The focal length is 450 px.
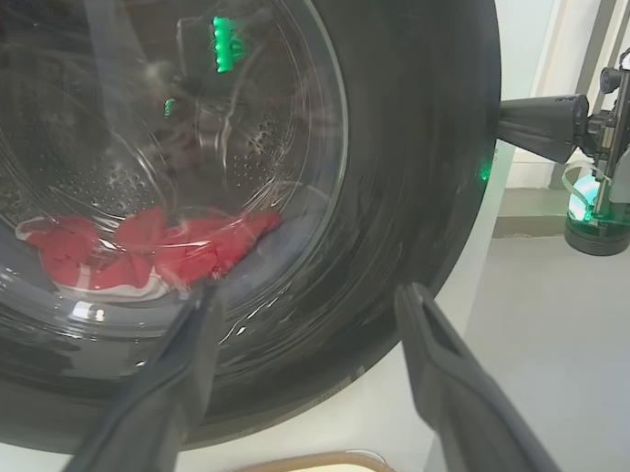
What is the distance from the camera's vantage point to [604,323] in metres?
0.930

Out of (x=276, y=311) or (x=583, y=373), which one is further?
(x=583, y=373)

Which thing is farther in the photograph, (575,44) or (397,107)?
(575,44)

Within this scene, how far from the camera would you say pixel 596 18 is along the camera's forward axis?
1233mm

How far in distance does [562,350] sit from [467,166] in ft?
2.356

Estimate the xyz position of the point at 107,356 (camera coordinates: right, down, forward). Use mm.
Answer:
(-158, 92, 338)

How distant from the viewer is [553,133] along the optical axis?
0.897ft

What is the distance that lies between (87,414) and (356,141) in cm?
27.8

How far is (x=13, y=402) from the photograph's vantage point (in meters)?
0.308

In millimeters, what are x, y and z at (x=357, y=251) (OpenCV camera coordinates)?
(32, 11, 329)

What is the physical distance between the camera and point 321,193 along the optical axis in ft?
1.117

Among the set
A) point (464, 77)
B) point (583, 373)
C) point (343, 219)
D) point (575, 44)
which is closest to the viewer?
point (464, 77)

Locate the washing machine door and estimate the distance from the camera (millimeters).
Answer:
(419, 89), 271 millimeters

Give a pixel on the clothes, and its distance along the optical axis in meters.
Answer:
(144,247), 0.383 meters

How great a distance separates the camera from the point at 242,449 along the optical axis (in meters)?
0.427

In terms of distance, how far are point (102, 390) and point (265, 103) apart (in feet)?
0.803

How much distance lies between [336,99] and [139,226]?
20.1 centimetres

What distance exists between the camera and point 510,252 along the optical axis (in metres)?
1.188

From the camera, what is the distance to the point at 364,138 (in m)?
0.301
